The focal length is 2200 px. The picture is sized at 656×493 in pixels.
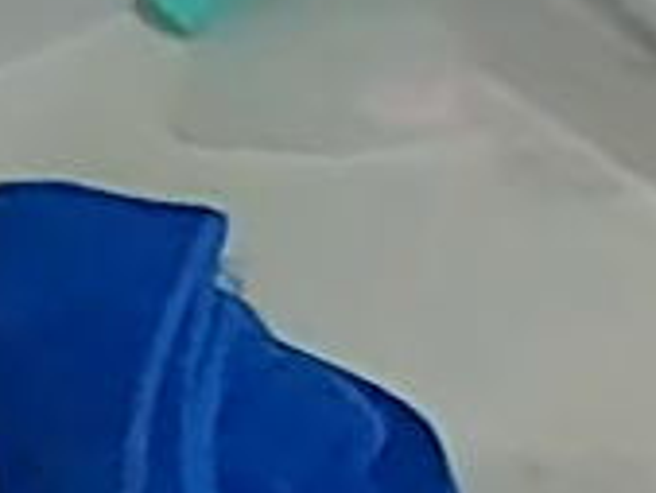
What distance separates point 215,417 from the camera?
0.611m

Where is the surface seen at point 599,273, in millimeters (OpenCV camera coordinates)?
(91, 9, 732)

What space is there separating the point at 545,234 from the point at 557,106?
0.053 meters

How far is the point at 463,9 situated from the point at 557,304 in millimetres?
147

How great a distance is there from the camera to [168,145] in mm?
767

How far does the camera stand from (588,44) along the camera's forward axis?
75.0cm

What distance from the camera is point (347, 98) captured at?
2.593 feet

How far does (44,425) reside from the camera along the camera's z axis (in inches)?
24.42

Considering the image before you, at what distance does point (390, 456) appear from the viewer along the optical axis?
0.645 m

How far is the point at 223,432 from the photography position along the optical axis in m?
0.610

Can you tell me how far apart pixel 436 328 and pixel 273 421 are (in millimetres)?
92

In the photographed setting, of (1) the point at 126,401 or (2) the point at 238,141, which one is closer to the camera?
(1) the point at 126,401

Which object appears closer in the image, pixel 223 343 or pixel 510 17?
pixel 223 343

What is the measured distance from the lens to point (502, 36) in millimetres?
769

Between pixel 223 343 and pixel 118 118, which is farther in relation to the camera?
pixel 118 118

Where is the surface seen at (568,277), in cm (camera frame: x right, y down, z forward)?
(8.0, 1.0, 73.0)

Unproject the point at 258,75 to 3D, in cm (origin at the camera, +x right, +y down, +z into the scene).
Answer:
(-2.5, -6.2, 79.7)

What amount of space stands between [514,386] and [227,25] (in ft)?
0.664

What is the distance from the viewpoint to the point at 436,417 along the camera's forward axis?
675 mm

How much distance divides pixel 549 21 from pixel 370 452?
190mm

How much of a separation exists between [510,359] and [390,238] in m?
0.064
